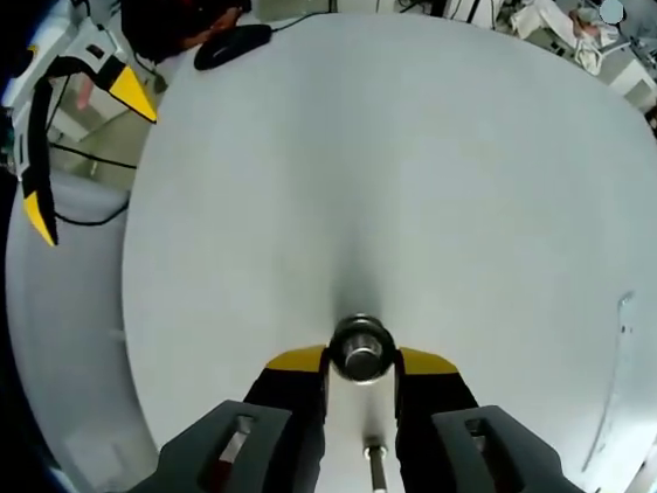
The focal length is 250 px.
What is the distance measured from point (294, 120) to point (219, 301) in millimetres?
168

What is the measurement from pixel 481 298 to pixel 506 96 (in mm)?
236

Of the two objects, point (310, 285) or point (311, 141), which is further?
point (311, 141)

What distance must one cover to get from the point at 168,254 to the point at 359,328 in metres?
0.18

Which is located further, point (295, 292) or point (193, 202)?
point (193, 202)

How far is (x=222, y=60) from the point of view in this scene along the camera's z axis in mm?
226

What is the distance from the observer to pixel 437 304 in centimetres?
16.5

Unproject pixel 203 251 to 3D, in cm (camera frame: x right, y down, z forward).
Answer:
(-10.5, 0.5, 19.0)

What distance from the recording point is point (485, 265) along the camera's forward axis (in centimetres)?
16.5

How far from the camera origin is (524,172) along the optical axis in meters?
0.17

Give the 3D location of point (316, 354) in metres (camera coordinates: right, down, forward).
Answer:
(-0.006, 0.045, 0.097)

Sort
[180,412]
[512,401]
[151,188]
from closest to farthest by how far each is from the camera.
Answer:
1. [512,401]
2. [180,412]
3. [151,188]

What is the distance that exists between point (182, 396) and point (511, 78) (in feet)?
1.68

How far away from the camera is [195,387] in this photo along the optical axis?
0.17 meters

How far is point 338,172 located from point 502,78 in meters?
0.25

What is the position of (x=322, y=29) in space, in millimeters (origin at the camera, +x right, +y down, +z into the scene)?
(-18, -284, 233)

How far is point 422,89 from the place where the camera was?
0.655 feet

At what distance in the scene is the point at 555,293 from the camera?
151mm

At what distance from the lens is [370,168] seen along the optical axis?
7.41 inches

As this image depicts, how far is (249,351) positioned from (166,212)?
151mm

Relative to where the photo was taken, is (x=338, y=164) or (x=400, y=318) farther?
(x=338, y=164)

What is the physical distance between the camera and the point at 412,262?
0.17 meters

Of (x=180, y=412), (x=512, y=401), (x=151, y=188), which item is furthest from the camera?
(x=151, y=188)
